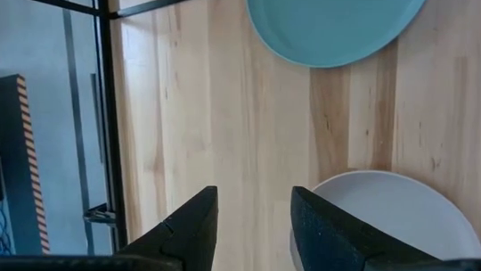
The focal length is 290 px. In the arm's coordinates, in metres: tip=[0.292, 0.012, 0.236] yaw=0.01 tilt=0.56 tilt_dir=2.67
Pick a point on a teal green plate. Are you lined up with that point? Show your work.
Teal green plate: at (323, 26)
Spot straight below the gripper: (347, 146)
Error right in the picture ≈ -0.028 m
Error up in the picture ≈ 0.132 m
Picture right, in the arm's axes = (cos(yaw), sin(yaw)) = (cos(0.01), sin(0.01)) = (1.000, 0.010)
Picture up, in the arm's axes = (-sin(yaw), cos(yaw)) = (-0.010, 1.000)
Move = error right × picture right + error up × picture up = -0.028 × (1.000, 0.010) + 0.132 × (-0.010, 1.000) = (-0.029, 0.132) m
Target = tip + move = (0.292, 0.012) + (-0.029, 0.132) = (0.263, 0.144) m
Length of the move = √((-0.029)² + 0.132²) = 0.135 m
Lined up (within 0.02 m)? 0.135 ≥ 0.02, so no
